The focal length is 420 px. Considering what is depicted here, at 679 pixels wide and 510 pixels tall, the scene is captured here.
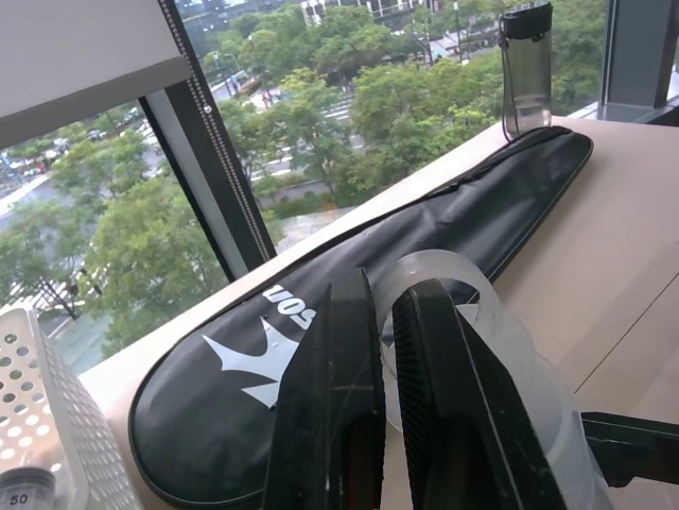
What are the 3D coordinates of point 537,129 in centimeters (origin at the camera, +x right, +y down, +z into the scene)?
(27.7, -18.5, 60.5)

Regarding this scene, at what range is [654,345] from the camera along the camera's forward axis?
0.320 meters

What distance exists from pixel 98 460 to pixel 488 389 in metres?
0.256

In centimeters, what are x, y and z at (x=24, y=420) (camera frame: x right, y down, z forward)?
(-25.5, 12.9, 34.0)

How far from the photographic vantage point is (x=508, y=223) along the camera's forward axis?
1.472 ft

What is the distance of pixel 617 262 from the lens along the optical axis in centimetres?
39.7

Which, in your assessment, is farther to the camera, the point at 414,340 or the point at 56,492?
the point at 56,492

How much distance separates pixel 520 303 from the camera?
0.383 m

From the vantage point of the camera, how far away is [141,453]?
32.1 centimetres

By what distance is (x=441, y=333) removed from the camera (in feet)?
0.240

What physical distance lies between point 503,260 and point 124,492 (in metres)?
0.354

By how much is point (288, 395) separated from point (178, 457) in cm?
29.5

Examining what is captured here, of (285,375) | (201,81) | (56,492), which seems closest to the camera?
(285,375)

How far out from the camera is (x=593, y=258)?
40.8 centimetres

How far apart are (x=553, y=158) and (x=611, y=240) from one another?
0.154 m

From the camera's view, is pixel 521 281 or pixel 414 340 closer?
pixel 414 340

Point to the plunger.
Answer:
(441, 278)

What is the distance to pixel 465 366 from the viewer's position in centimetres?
6.7
